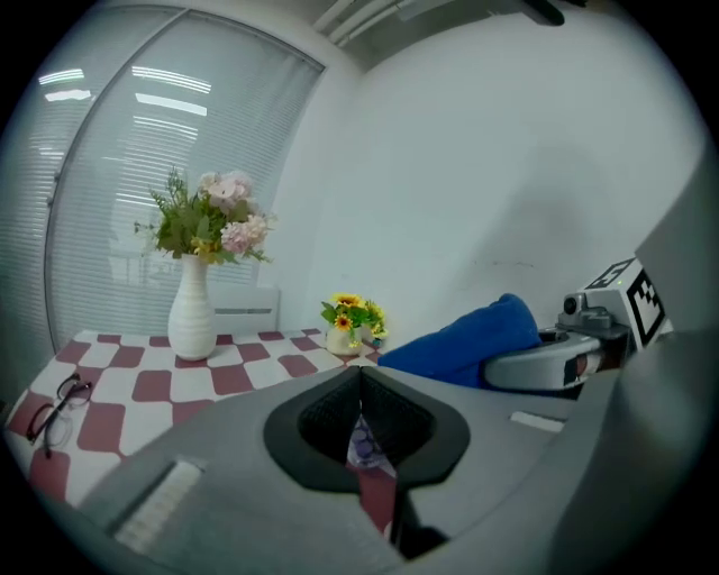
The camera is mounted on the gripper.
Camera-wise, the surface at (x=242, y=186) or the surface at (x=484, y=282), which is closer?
The surface at (x=242, y=186).

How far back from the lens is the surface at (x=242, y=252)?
20.6 centimeters.

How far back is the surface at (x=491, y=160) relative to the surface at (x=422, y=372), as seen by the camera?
21.4 centimeters.

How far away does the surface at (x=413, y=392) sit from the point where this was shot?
7.1 centimeters.

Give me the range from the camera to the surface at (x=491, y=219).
34.0 centimeters.

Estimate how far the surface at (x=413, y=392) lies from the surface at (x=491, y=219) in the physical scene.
45.8 centimeters.

